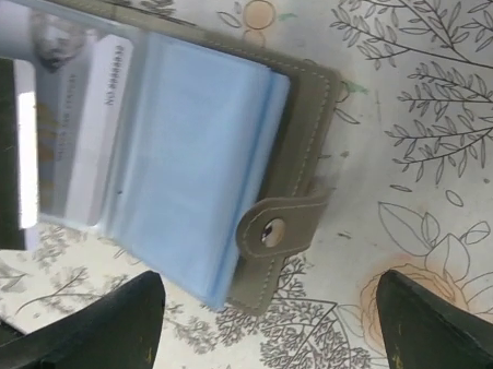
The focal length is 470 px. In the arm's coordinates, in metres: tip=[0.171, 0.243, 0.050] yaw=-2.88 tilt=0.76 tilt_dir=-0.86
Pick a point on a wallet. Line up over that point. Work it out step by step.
Wallet: pixel (289, 86)
Where the gripper would land: (315, 247)
Offset right in the picture ≈ -0.006 m
Offset up in the picture ≈ 0.062 m
Picture right, in the arm's axes = (cos(yaw), sin(yaw)) = (cos(-2.88), sin(-2.88)) = (-0.966, -0.259)
Picture up, in the arm's axes = (-sin(yaw), cos(yaw)) = (0.259, -0.966)
Move = offset right × picture right + offset up × picture up = -0.006 × (-0.966, -0.259) + 0.062 × (0.259, -0.966) = (0.022, -0.058) m
Target = tip + move = (0.171, 0.243) + (0.022, -0.058) = (0.193, 0.185) m
Length of the move = √(0.022² + (-0.058)²) = 0.062 m
Lined up to begin with (within 0.02 m)? 0.062 ≥ 0.02, so no
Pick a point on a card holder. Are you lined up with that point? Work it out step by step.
Card holder: pixel (276, 228)
Where the gripper would land: (315, 247)
Offset right in the picture ≈ -0.001 m
Offset up in the picture ≈ 0.015 m
Picture right, in the arm's axes = (cos(yaw), sin(yaw)) = (cos(-2.88), sin(-2.88)) = (-0.966, -0.259)
Picture up, in the arm's axes = (-sin(yaw), cos(yaw)) = (0.259, -0.966)
Move = offset right × picture right + offset up × picture up = -0.001 × (-0.966, -0.259) + 0.015 × (0.259, -0.966) = (0.005, -0.014) m
Target = tip + move = (0.171, 0.243) + (0.005, -0.014) = (0.176, 0.229) m
Length of the move = √(0.005² + (-0.014)²) = 0.015 m
Lined up (within 0.02 m)? 0.015 < 0.02, so yes
